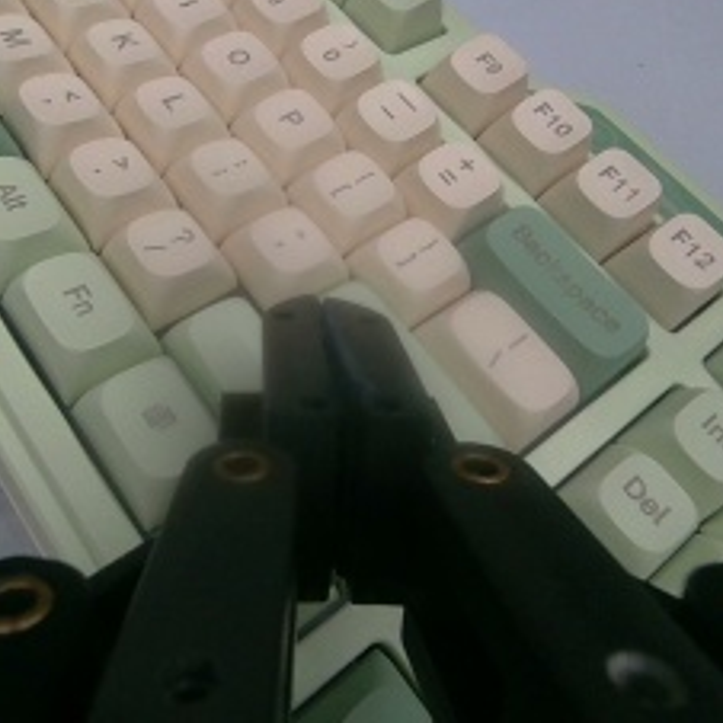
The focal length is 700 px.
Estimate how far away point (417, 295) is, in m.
0.122
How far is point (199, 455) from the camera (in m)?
0.074
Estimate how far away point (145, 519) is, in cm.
10.0
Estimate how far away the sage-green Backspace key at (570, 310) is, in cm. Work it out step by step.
Actual span ≈ 3.4 cm
Endpoints: (493, 221), (621, 369)
Apparent span = √((621 − 493)² + (369 − 221)²) = 196 px
Distance = focal length × actual span ÷ apparent span = 700 × 3.4 ÷ 196 = 12.1 cm
